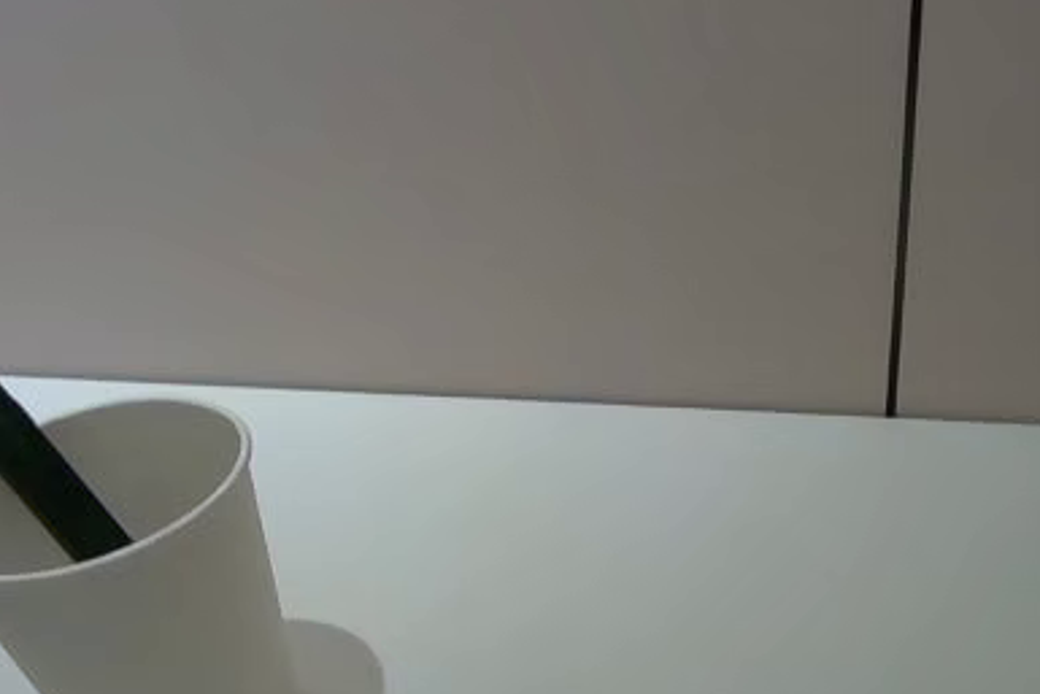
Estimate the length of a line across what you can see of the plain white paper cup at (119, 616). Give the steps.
Actual span ≈ 7.8 cm
Edge pixels: (37, 686), (255, 502)
Span in pixels = √((255 - 37)² + (686 - 502)²) = 285 px
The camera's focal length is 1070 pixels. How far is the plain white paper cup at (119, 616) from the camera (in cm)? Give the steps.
Depth = focal length × actual span / span in pixels = 1070 × 7.8 / 285 = 29.3 cm
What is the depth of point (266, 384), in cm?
55.7
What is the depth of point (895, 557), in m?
0.425
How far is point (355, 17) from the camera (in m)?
0.434
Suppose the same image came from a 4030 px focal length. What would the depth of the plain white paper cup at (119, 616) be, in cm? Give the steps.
Depth = focal length × actual span / span in pixels = 4030 × 7.8 / 285 = 110.3 cm
